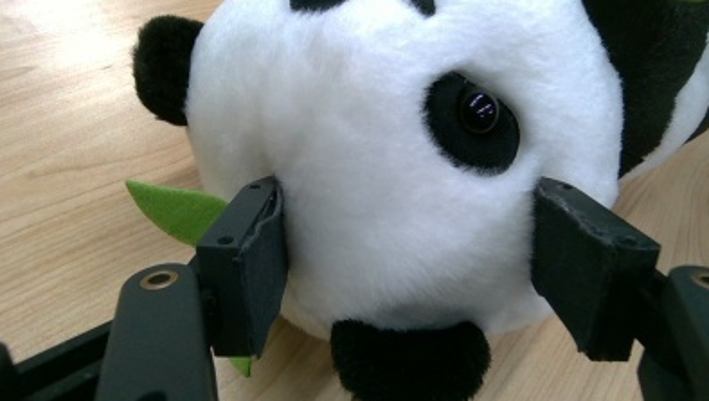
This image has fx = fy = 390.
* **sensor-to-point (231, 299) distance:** 69 mm
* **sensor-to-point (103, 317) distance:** 128 mm
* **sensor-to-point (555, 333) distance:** 157 mm
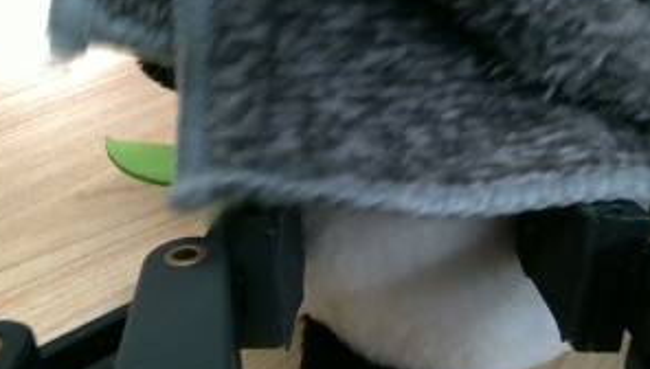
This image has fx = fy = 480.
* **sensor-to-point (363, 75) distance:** 73 mm
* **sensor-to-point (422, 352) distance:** 95 mm
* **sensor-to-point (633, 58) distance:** 66 mm
